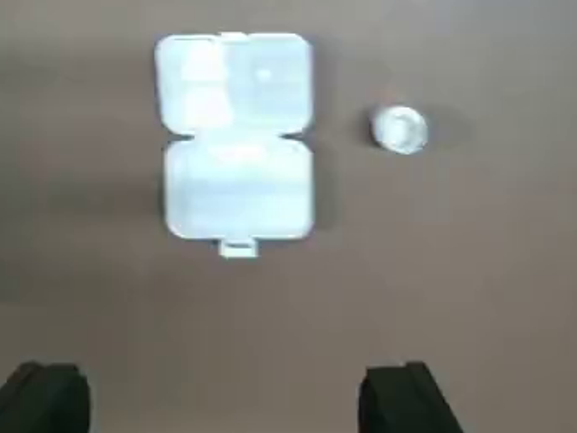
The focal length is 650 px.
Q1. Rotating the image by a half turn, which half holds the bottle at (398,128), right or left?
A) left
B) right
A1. A)

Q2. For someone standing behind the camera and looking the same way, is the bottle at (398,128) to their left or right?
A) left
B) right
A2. B)

